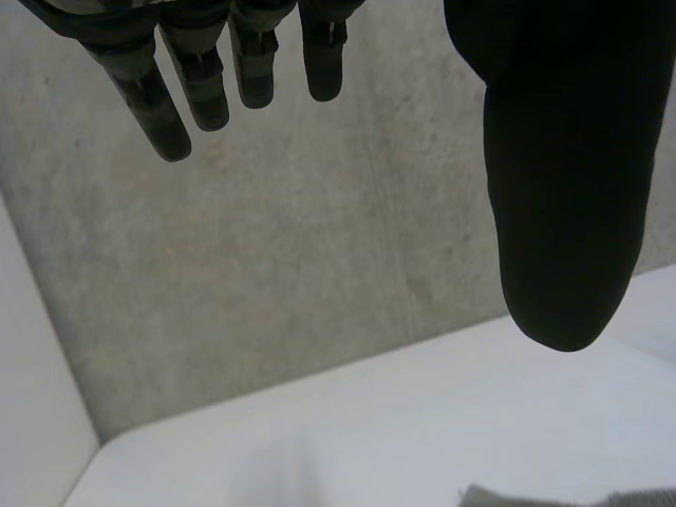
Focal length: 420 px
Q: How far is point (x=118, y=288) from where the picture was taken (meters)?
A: 0.640 meters.
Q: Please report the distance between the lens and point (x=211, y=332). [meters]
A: 0.683 meters.
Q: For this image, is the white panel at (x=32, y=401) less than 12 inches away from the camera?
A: No.
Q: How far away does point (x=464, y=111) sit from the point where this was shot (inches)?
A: 27.8 inches.
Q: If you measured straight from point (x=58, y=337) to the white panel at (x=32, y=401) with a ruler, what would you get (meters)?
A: 0.119 meters.
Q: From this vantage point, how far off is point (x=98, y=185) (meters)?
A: 0.611 meters.
